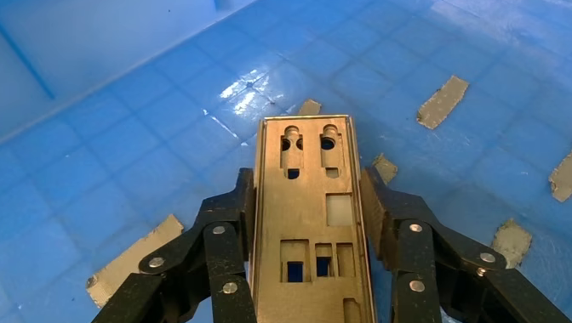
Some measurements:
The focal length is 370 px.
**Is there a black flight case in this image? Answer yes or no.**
No.

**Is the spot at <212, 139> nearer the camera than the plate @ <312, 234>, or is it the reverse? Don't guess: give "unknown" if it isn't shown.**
The plate @ <312, 234>.

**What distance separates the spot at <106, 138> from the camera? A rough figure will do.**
Around 21cm.

